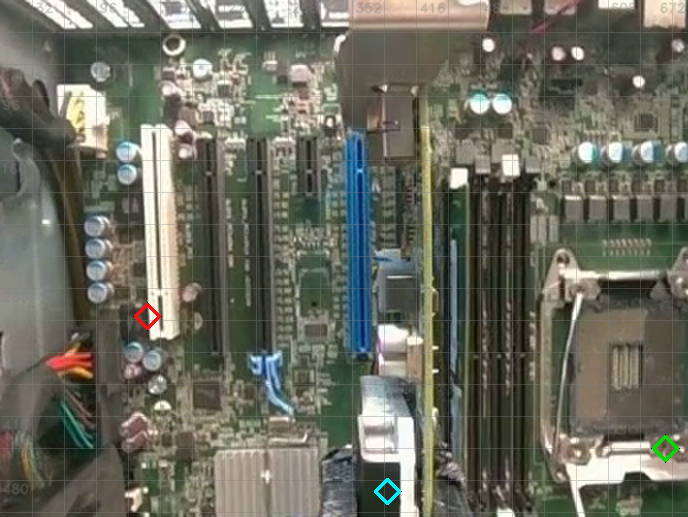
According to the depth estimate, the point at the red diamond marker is 10.8 inches from the camera.
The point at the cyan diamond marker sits 4.7 inches from the camera.
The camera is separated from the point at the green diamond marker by 11.0 inches.
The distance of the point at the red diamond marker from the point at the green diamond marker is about 9.1 inches.
